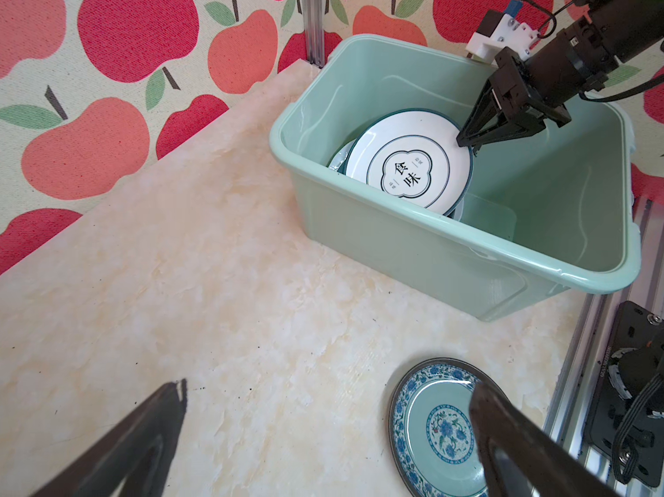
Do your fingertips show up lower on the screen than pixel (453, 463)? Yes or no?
no
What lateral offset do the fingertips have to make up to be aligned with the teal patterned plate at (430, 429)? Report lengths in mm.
right by 121
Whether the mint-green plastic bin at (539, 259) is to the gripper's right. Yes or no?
yes
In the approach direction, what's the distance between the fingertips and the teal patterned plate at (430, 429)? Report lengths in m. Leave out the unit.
0.145
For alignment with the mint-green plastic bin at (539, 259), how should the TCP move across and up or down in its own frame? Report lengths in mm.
right by 178, down by 45
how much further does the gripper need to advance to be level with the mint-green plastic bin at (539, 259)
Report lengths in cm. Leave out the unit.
14.7
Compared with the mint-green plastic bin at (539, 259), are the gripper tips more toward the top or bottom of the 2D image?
bottom
